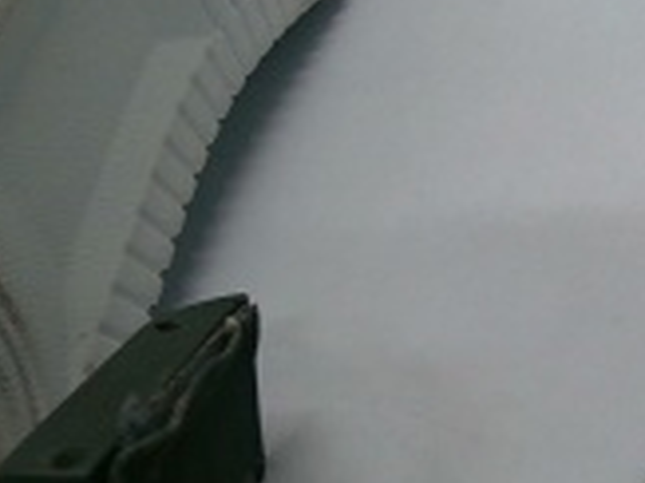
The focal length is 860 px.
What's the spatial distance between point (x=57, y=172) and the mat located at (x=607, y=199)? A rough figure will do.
Roughly 3 in.
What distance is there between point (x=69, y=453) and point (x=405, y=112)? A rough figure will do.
Roughly 3 in.
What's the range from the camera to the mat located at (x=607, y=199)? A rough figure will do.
Roughly 4 in.
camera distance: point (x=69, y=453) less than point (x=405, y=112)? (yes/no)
Yes.
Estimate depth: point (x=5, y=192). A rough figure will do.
Roughly 4 in.
